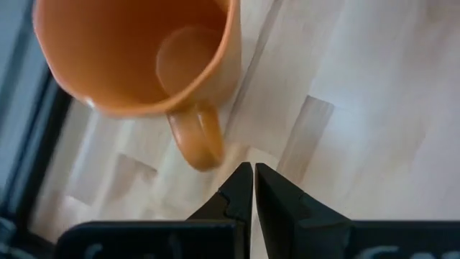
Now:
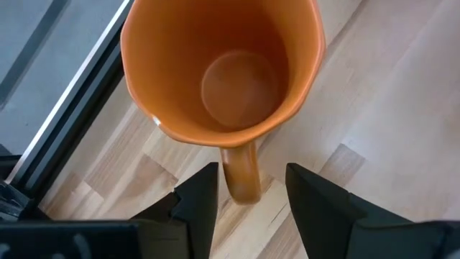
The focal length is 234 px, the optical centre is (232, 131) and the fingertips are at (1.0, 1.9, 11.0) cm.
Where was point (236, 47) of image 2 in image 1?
[175, 26]
